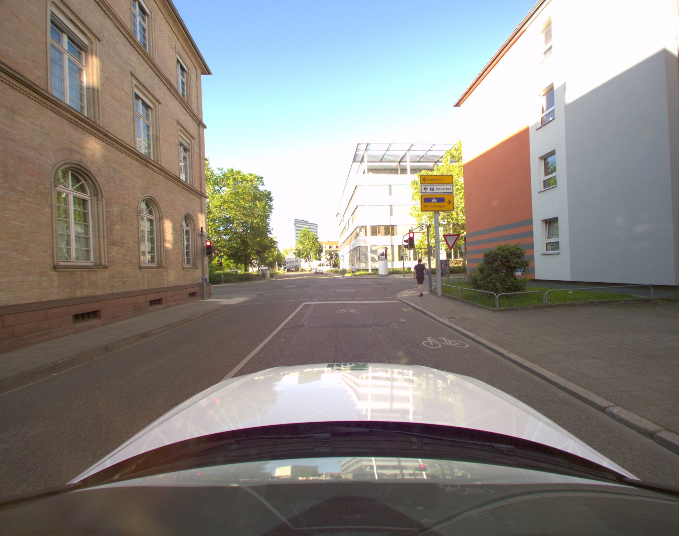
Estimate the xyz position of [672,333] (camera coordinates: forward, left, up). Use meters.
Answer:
(4.64, -6.00, -1.20)

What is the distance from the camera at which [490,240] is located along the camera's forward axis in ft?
48.5

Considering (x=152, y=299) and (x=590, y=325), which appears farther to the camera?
(x=152, y=299)

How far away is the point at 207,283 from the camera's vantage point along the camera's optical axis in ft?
48.6

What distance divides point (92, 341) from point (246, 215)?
1236 inches

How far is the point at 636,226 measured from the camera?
26.2 feet

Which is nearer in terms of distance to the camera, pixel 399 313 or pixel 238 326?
pixel 238 326

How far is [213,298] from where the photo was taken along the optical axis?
14.8 m

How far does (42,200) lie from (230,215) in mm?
28764

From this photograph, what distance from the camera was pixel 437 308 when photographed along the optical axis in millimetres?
8827

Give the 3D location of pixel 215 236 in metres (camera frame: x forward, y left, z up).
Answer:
(32.97, 16.67, 3.78)

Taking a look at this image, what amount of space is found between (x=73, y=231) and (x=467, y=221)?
1874cm

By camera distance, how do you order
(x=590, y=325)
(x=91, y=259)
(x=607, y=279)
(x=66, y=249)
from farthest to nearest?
(x=607, y=279) → (x=91, y=259) → (x=66, y=249) → (x=590, y=325)

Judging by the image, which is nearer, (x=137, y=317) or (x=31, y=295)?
(x=31, y=295)

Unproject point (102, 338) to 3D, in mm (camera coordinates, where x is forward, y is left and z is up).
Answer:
(6249, 5938, -1748)

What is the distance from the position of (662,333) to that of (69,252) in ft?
45.1

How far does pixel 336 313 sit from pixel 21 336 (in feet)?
24.1

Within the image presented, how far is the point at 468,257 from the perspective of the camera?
1702cm

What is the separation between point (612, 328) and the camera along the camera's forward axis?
5.12 meters

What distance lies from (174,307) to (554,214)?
16714 mm

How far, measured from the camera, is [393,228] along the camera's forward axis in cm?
4787

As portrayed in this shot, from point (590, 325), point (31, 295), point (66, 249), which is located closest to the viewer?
point (590, 325)

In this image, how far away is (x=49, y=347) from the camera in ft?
18.1
